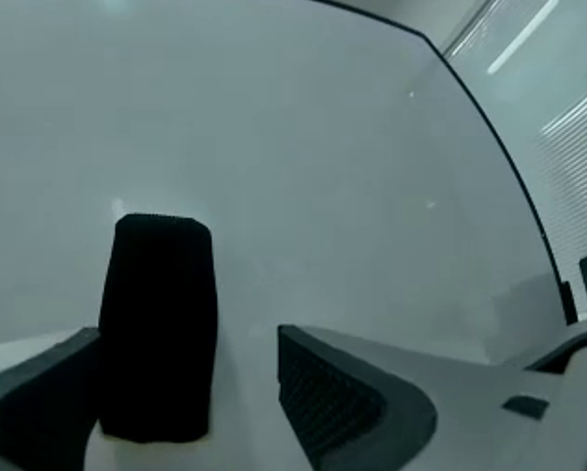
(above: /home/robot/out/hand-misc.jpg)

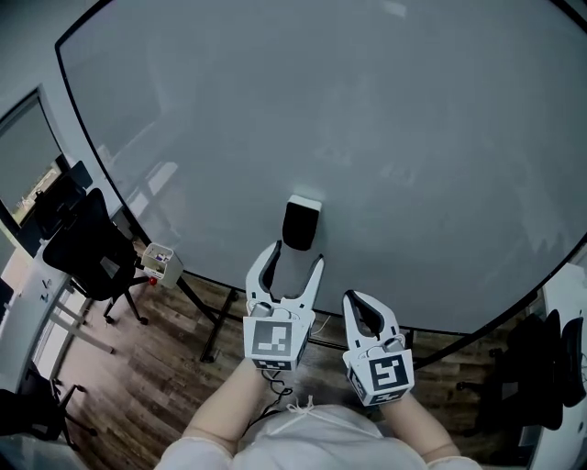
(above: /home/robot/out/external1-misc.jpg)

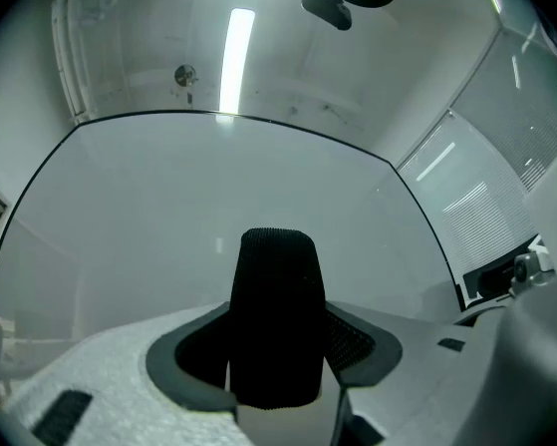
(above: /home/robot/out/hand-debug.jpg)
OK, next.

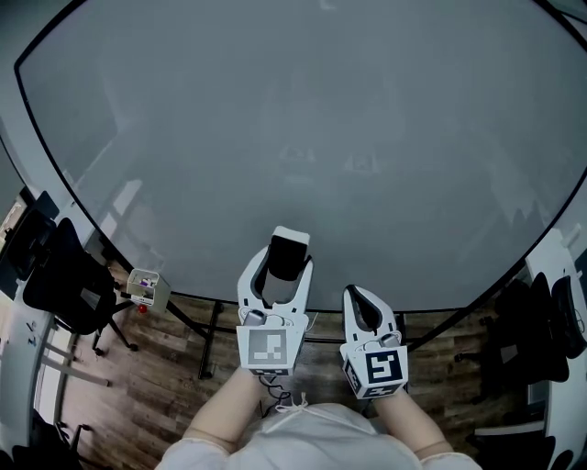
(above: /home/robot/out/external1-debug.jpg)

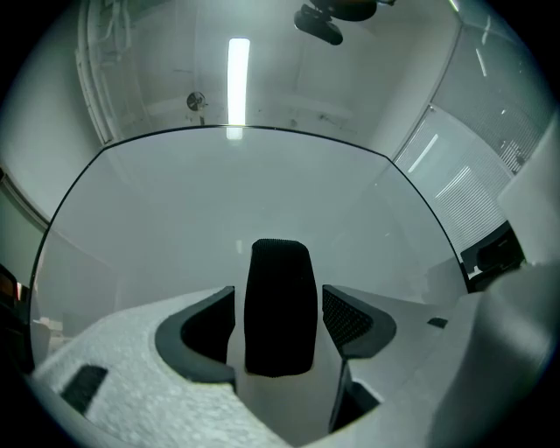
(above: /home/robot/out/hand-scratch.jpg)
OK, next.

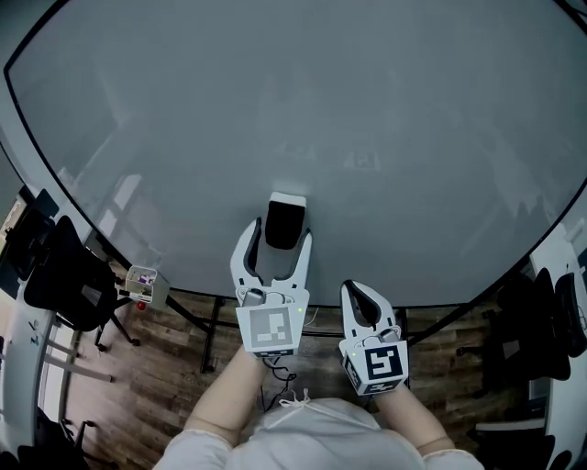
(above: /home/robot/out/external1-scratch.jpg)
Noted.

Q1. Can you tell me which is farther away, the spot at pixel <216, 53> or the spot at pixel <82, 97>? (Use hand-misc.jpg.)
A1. The spot at pixel <216, 53>, by depth.

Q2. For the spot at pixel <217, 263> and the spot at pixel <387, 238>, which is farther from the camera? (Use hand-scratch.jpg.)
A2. That would be the spot at pixel <387, 238>.

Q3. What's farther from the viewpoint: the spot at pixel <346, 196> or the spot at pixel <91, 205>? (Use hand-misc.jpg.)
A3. I'd go with the spot at pixel <346, 196>.

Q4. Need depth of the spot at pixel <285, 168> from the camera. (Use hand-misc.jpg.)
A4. 8.8 in, roughly.

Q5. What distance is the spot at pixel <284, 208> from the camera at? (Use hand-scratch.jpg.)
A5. That's 7.0 in.

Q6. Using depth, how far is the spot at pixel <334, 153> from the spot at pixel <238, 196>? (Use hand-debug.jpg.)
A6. Approximately 12.8 in.

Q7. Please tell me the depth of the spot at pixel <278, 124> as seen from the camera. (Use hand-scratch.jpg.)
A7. Roughly 69.8 in from the viewpoint.

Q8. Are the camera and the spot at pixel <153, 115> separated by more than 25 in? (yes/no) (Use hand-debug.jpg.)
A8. no

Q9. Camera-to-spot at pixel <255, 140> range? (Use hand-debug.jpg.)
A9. I'd estimate 12.0 in.

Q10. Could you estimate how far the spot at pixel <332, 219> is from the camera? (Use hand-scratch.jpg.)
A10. I'd estimate 7.3 in.

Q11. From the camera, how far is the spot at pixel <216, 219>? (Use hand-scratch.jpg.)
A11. I'd say 5.8 in.

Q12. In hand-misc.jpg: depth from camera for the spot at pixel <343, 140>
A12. It's about 10.6 in away.

